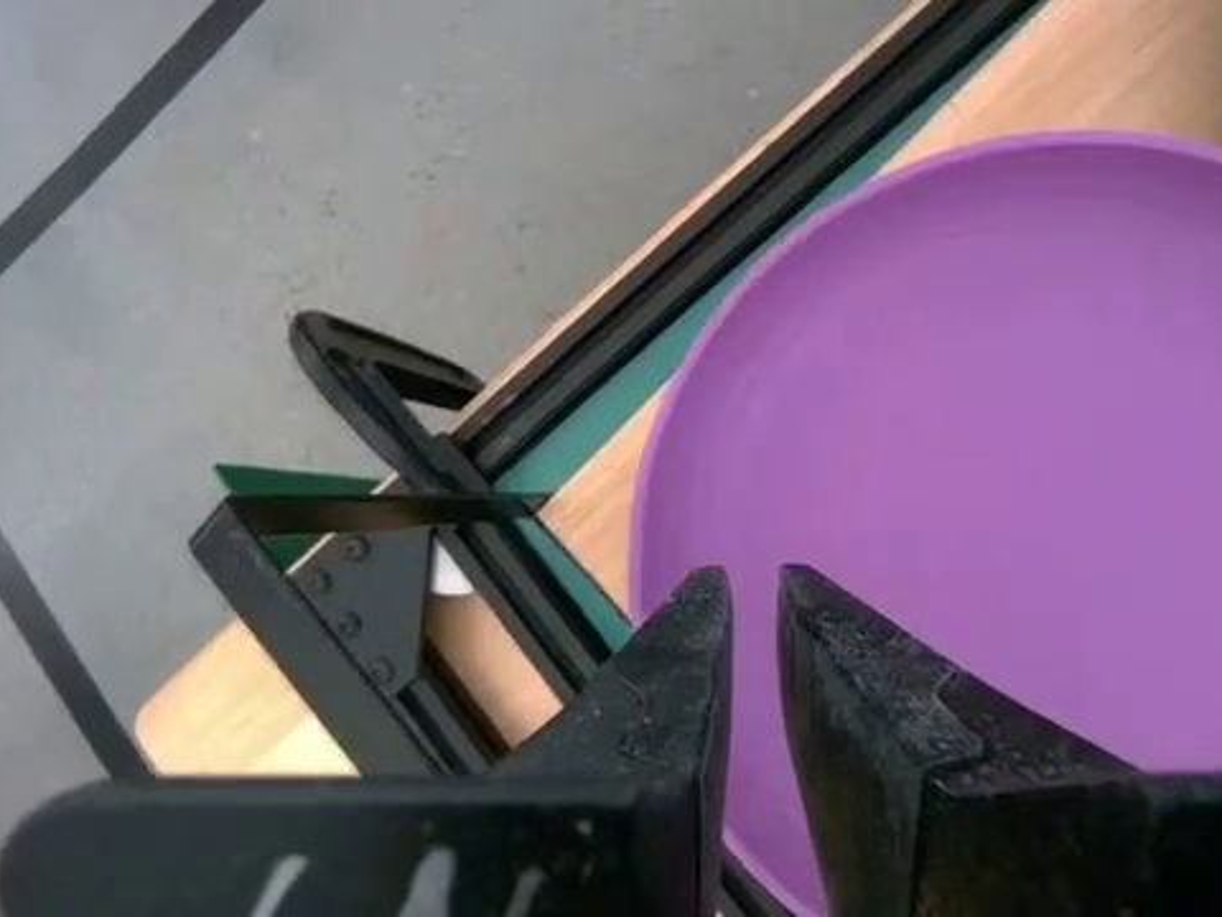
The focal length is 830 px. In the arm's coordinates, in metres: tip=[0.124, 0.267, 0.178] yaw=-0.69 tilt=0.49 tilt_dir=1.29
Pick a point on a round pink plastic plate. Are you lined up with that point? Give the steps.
Round pink plastic plate: at (1083, 396)
Spot straight below the gripper: (827, 574)
Gap right in the picture ≈ 0.075 m
Gap up in the picture ≈ 0.052 m
Picture right, in the arm's axes = (cos(yaw), sin(yaw)) = (cos(-0.69), sin(-0.69)) = (0.771, -0.637)
Picture up, in the arm's axes = (-sin(yaw), cos(yaw)) = (0.637, 0.771)
Move = gap right × picture right + gap up × picture up = 0.075 × (0.771, -0.637) + 0.052 × (0.637, 0.771) = (0.091, -0.008) m
Goal = tip + move = (0.124, 0.267) + (0.091, -0.008) = (0.215, 0.259) m
Length of the move = √(0.091² + (-0.008)²) = 0.091 m
Lined up (within 0.02 m)? 0.091 ≥ 0.02, so no
